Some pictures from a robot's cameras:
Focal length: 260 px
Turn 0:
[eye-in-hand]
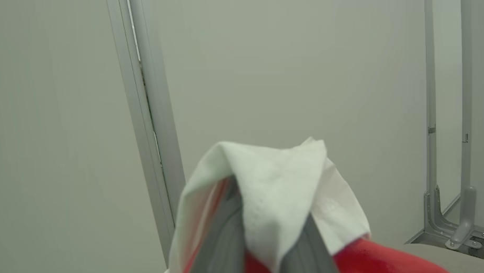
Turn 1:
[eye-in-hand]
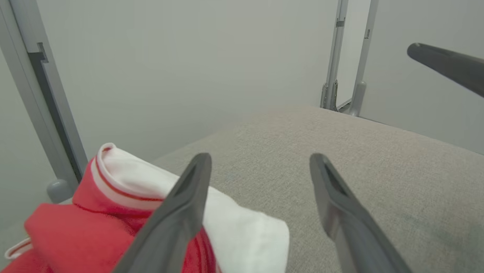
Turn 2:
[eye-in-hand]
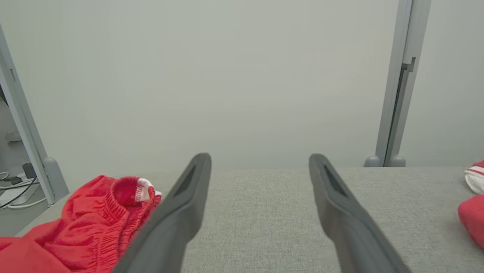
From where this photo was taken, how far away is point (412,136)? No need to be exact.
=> about 65 cm
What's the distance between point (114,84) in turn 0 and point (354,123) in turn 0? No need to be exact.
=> about 62 cm
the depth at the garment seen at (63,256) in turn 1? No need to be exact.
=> about 13 cm
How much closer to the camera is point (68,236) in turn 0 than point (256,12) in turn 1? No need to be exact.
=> 34 cm
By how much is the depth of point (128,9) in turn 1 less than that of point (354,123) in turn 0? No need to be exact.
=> 21 cm
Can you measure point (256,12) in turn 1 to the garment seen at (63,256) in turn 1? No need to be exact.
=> about 76 cm
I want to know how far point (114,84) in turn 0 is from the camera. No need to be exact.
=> about 44 cm
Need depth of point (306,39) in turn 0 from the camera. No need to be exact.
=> about 63 cm
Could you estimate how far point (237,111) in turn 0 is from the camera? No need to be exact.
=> about 55 cm
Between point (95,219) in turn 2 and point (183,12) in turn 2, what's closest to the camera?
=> point (95,219) in turn 2
